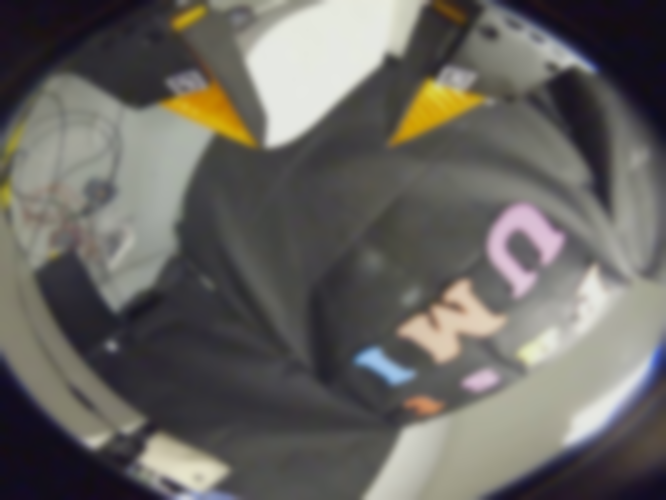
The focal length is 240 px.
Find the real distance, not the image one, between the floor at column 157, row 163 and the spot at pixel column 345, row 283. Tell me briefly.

approx 77.8 cm

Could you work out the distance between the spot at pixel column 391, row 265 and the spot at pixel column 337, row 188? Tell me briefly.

Approximately 33.0 cm.

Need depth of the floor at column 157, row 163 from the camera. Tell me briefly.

Roughly 55.5 cm.

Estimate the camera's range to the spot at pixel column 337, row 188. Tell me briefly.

Roughly 71.5 cm.

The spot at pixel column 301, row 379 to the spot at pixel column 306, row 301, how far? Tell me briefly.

Estimated: 51.0 cm.

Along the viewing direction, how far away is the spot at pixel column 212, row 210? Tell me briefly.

Roughly 84.5 cm.

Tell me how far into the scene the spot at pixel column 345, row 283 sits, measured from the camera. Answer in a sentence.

The spot at pixel column 345, row 283 sits about 83.3 cm away.

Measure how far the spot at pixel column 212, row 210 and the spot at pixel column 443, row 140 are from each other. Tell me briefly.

I get 86.1 cm.

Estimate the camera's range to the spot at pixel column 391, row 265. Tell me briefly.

About 76.8 cm.

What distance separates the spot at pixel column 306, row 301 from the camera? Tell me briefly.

91.5 cm.

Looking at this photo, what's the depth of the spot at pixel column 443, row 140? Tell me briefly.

Looks like 58.2 cm.

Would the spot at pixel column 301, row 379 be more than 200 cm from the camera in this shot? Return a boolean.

False

